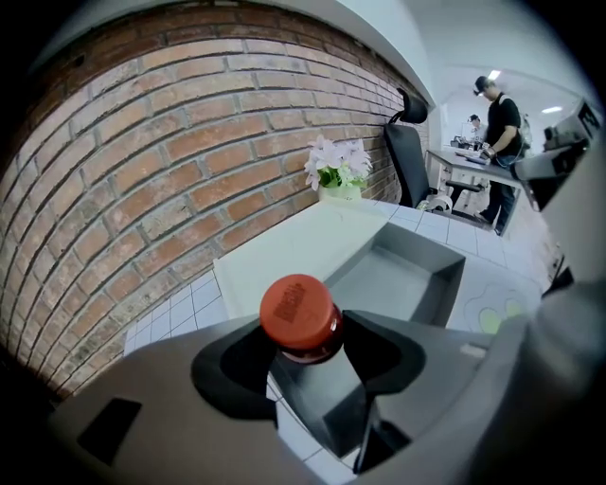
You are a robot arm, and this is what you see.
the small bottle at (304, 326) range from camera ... 2.4 inches.
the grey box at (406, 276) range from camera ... 7.1 inches.
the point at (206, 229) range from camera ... 11.4 inches.
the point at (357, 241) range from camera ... 6.9 inches.
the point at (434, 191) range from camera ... 72.8 inches.
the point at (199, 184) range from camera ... 9.8 inches.
